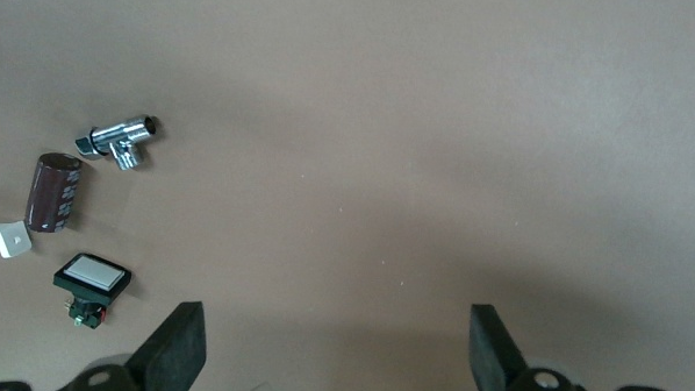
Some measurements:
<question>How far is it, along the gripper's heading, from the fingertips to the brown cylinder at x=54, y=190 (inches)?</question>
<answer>About 7.8 in, forward only.</answer>
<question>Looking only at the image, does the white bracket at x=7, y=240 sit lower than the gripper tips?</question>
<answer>No.</answer>
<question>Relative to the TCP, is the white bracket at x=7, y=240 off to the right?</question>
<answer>no</answer>
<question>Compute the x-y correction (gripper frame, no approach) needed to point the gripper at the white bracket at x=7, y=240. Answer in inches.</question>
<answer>To line the gripper up with the white bracket at x=7, y=240 in its own frame, it should move 11.5 in left and 1.0 in down.</answer>
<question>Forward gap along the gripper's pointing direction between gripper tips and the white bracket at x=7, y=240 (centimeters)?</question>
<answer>21.1 cm.</answer>
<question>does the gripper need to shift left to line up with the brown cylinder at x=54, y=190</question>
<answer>yes</answer>
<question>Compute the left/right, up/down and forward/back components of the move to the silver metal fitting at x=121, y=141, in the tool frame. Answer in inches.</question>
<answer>Shift 7.2 in left, 2.3 in up and 7.6 in forward.</answer>
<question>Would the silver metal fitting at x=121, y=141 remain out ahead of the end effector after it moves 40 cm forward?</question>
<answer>no</answer>
